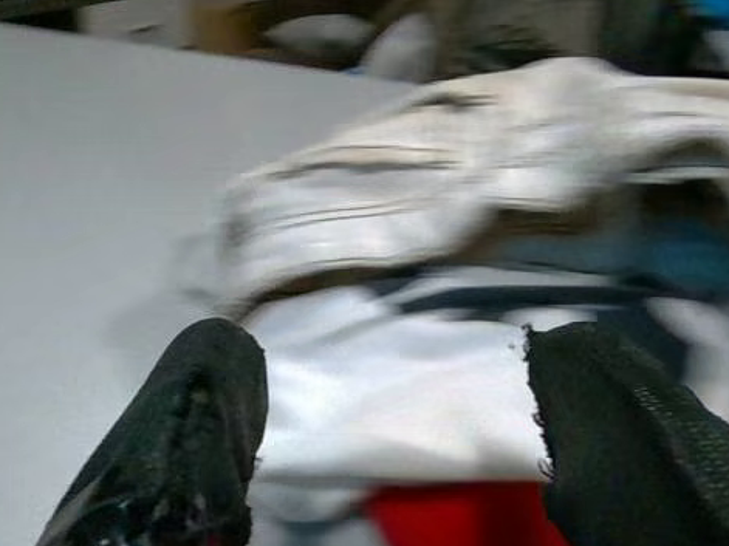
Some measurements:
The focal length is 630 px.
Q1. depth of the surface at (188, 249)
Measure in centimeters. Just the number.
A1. 37.3

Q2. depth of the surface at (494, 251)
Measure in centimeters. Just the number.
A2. 24.1

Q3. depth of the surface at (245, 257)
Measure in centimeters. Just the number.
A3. 26.8

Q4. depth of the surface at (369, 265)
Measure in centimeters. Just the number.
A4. 24.4

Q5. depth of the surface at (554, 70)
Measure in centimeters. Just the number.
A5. 34.0

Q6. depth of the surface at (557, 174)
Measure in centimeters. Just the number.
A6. 22.0

